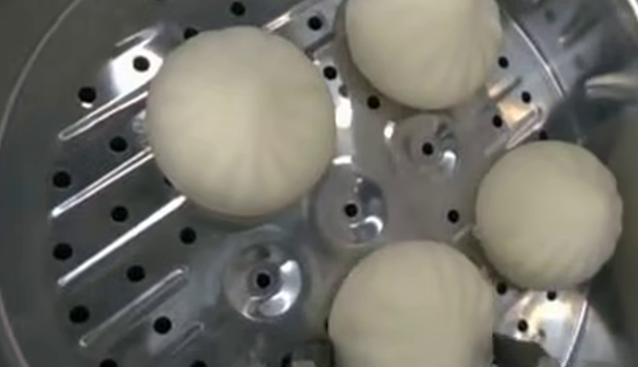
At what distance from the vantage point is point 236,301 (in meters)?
0.228

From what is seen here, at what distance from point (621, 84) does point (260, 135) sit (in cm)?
18.6

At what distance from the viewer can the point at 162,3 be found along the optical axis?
24.5 cm

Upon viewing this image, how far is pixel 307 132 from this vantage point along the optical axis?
193 millimetres

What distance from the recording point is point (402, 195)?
0.255 meters

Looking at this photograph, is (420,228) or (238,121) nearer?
(238,121)

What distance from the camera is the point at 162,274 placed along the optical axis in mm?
224

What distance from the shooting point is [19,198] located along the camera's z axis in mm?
214

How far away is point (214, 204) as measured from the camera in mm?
198

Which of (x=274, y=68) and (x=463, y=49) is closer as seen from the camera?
(x=274, y=68)

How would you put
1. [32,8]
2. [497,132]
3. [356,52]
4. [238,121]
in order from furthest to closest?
1. [497,132]
2. [356,52]
3. [32,8]
4. [238,121]

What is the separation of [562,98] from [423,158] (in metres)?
0.092

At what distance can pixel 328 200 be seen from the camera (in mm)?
246

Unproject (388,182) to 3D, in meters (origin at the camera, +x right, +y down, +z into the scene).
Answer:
(0.034, 0.000, 0.254)

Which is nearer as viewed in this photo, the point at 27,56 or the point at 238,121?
the point at 238,121

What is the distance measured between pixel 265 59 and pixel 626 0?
16.6 cm

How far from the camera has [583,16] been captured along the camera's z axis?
24.8 cm

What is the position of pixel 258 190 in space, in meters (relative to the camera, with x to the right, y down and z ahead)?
(-0.021, 0.003, 0.191)

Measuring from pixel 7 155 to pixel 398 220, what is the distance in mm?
161

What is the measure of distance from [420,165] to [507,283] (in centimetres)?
7.4

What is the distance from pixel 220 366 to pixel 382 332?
2.74 inches

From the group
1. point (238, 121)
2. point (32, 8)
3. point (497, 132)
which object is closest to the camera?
point (238, 121)

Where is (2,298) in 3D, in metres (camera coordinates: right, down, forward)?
(-0.114, 0.042, 0.204)
